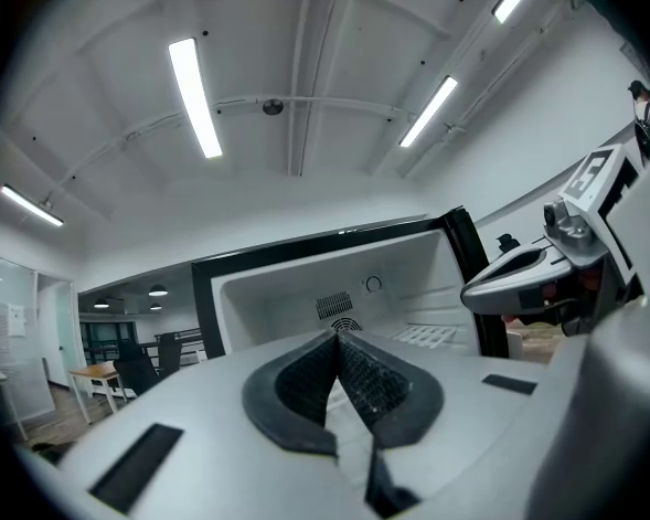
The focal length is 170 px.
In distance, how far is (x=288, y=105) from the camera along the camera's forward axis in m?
1.554

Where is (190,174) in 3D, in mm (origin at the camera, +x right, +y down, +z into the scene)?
(-2334, -1417, 2215)

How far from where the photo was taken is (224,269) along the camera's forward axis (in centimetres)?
16.4

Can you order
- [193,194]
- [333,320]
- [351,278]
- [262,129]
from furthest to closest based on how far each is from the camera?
[193,194] > [262,129] > [351,278] > [333,320]

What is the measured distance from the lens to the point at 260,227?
2.573m

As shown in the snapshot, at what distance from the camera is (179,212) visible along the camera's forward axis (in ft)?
7.365

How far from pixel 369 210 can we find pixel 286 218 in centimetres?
159.3

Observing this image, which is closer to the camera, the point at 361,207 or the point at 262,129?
the point at 262,129

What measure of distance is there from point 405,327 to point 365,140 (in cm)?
318.6

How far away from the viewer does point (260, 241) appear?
8.352 feet

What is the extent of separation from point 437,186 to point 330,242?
406.9 centimetres

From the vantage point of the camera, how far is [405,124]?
6.587 feet

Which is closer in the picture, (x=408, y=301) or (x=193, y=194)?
(x=408, y=301)

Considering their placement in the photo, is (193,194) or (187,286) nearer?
(193,194)

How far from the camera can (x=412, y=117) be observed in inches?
72.02

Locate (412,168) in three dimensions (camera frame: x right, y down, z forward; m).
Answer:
(1.911, -2.007, 3.069)

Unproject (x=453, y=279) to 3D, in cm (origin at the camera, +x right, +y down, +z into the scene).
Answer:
(23.8, 4.0, 26.3)

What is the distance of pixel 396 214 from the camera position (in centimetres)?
324.7

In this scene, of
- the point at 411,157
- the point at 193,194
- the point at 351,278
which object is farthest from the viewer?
the point at 411,157

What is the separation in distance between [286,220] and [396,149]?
250.3cm

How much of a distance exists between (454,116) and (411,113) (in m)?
1.058

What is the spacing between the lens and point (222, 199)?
8.078 ft

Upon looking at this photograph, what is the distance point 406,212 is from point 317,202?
198.8 centimetres
